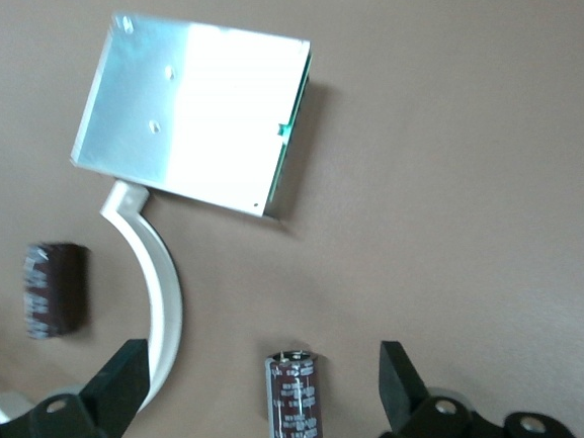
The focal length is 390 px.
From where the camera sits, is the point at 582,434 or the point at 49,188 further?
the point at 49,188

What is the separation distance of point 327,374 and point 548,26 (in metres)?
0.24

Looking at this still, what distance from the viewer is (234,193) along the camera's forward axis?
0.708 ft

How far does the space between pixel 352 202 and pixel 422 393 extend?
0.14 m

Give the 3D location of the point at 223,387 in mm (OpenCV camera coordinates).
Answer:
(-43, 107, 248)

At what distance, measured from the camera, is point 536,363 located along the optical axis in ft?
0.70

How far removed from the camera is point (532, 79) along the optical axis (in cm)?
22.3

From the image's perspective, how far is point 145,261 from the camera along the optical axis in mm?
239

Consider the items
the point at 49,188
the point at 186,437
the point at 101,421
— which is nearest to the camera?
the point at 101,421

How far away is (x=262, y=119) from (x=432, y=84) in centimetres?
10.6

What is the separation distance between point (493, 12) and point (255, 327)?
0.782 ft

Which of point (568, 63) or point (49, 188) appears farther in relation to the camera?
point (49, 188)

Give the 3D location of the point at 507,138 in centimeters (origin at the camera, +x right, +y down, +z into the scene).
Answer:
(12.3, -4.6, 22.3)

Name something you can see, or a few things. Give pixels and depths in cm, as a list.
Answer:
- dark brown capacitor [293,404]: 21.1 cm

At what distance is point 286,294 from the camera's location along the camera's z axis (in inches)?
9.59

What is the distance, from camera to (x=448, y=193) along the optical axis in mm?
228

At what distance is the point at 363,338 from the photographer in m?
0.23

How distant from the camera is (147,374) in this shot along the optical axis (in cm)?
15.2
